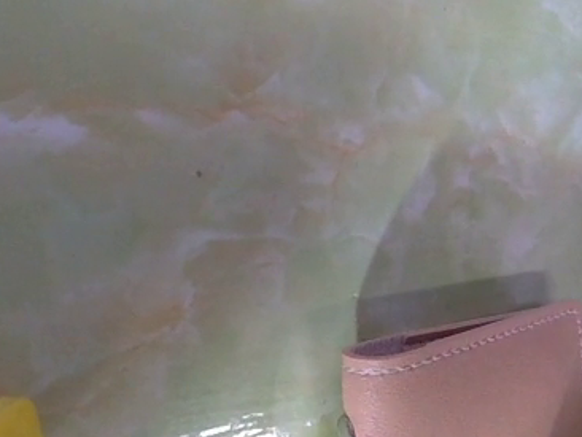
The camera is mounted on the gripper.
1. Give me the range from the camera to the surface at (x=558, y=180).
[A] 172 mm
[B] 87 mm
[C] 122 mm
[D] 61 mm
A
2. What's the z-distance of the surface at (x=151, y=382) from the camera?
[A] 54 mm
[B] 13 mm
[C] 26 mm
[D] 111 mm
D
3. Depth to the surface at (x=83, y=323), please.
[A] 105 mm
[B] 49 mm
A
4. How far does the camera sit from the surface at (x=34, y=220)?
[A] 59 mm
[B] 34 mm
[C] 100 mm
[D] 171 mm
C
